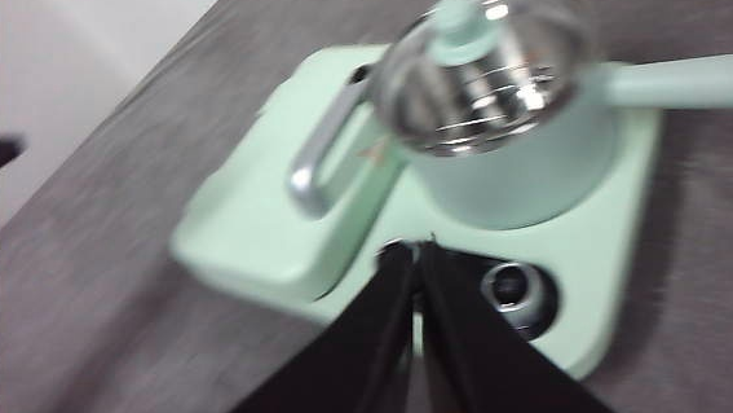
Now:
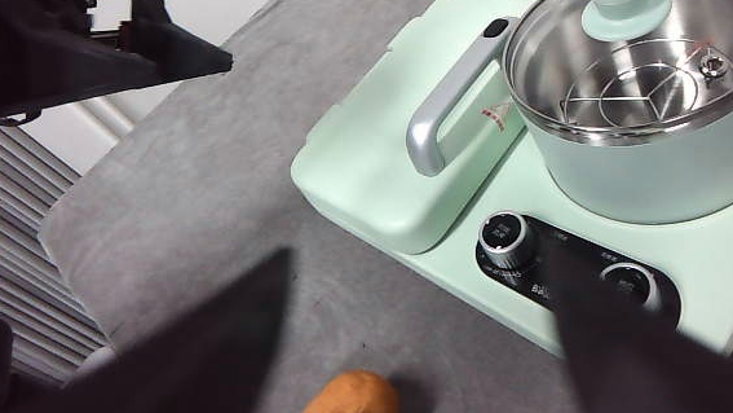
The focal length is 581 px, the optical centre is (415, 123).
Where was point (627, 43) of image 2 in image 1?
[477, 73]
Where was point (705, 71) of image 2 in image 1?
[539, 81]
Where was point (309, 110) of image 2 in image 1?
[187, 189]
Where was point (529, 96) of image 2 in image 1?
[401, 128]
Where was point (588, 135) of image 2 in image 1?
[456, 148]
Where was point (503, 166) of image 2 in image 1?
[387, 201]
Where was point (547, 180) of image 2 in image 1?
[429, 206]
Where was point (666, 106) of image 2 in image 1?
[516, 116]
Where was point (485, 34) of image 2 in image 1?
[352, 80]
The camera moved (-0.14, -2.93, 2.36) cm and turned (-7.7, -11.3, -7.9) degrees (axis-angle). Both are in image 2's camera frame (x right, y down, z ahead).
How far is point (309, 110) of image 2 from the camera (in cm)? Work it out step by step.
Match in image 1: (187, 189)
Lens distortion: small
Corrected for the turn = (187, 189) rotated by (7.7, 11.3, 7.9) degrees = (310, 87)
Disparity in y = 87 - 110 = -23 px
Pixels from centre = 87 - 123 = -36 px
Depth = (focal length * move down - pixels from centre * move ahead) / disparity = (581 * (-2.93) - (-36) * 2.36) / (-23) = (-1702.33 - (-84.96)) / (-23) = -1617.37 / (-23) = 70.3 cm
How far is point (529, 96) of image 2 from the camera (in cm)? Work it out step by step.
Match in image 1: (401, 128)
Lens distortion: small
Corrected for the turn = (401, 128) rotated by (7.7, 11.3, 7.9) degrees = (522, 55)
Disparity in y = 55 - 96 = -41 px
Pixels from centre = 55 - 123 = -68 px
Depth = (focal length * move down - pixels from centre * move ahead) / disparity = (581 * (-2.93) - (-68) * 2.36) / (-41) = (-1702.33 - (-160.48)) / (-41) = -1541.85 / (-41) = 37.6 cm
